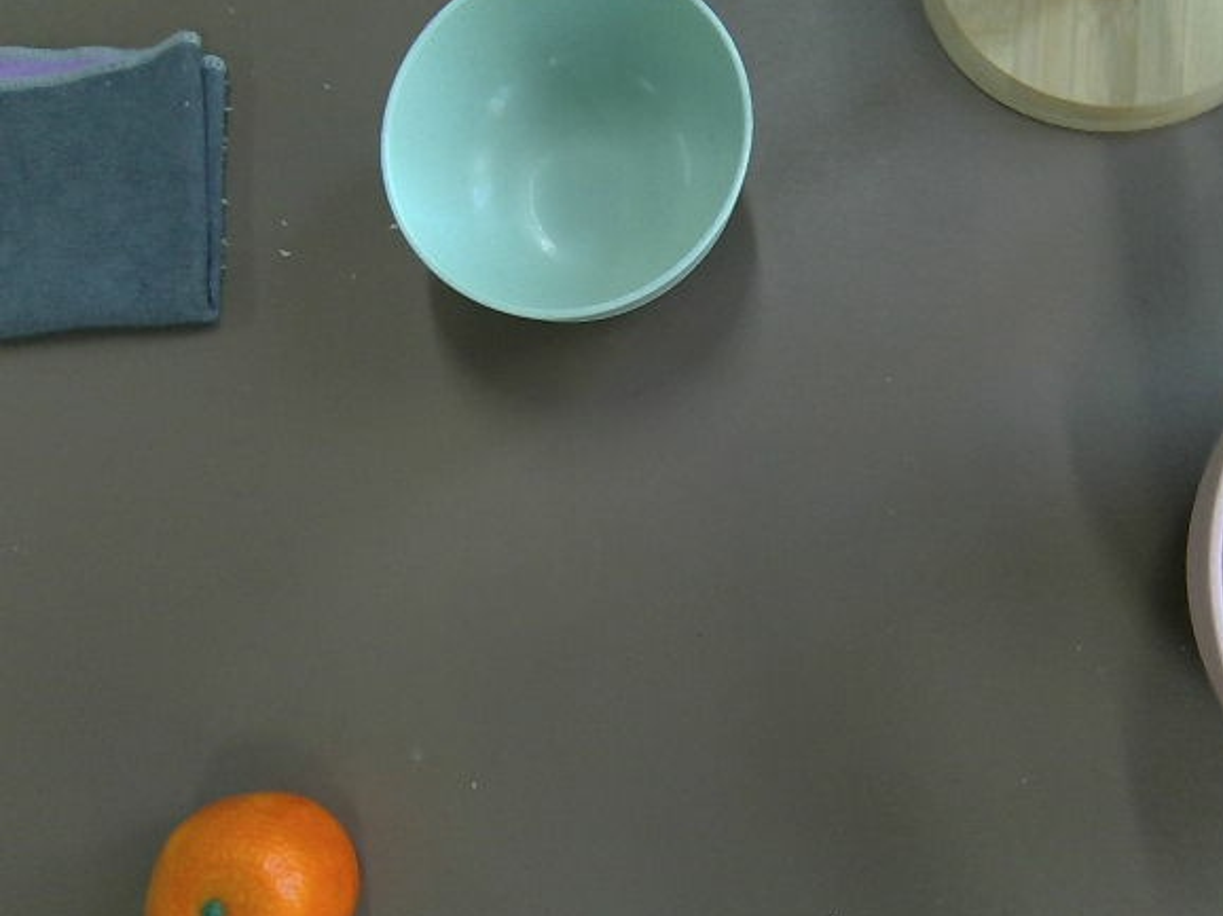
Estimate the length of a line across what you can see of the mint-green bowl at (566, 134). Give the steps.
True size ~ 13.2 cm
Opposite edges: (384, 149), (750, 149)
Apparent size = 750 - 384 = 366 px
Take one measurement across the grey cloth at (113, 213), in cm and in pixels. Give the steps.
True size ~ 12.4 cm
Opposite edges: (113, 49), (113, 326)
Apparent size = 326 - 49 = 277 px
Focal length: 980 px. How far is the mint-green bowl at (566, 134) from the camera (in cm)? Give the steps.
Distance = focal length * true size / apparent size = 980 * 13.2 / 366 = 35.3 cm
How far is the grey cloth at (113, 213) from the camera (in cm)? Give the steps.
Distance = focal length * true size / apparent size = 980 * 12.4 / 277 = 43.9 cm
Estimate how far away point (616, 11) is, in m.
0.36
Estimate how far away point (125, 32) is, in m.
0.44
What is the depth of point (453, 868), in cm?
38.4
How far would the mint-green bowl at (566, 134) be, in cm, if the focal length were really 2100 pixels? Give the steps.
Distance = focal length * true size / apparent size = 2100 * 13.2 / 366 = 75.7 cm
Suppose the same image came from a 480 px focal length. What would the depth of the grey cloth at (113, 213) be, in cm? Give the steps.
Distance = focal length * true size / apparent size = 480 * 12.4 / 277 = 21.5 cm
